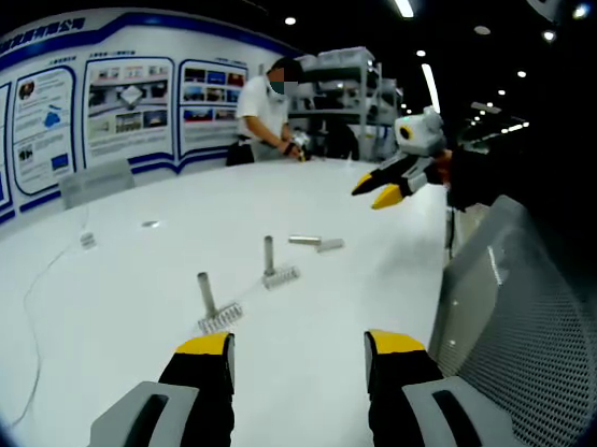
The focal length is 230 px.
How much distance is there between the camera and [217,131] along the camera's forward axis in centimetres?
231.7

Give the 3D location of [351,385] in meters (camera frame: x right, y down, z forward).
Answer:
(0.047, 0.142, 0.160)

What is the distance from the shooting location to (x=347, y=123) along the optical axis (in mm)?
2538

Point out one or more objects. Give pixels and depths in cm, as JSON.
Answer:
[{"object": "person", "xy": [268, 114], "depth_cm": 140.6}]

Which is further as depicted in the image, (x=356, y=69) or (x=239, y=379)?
(x=356, y=69)

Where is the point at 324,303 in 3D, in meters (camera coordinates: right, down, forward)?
(0.032, 0.097, 0.265)

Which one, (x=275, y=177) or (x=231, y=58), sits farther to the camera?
(x=231, y=58)

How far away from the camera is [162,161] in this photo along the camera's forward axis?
1.92 meters

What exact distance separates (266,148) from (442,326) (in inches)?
59.12

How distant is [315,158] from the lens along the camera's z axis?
176.6cm

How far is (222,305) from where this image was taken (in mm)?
252

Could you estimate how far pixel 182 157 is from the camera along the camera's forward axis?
6.815 ft

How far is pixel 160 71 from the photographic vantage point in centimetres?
152.7

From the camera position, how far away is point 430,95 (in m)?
3.72

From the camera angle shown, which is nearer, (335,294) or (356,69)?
(335,294)

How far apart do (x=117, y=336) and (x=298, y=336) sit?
0.21 metres

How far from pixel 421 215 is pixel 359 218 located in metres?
0.20

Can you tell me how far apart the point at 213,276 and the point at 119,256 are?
214 millimetres
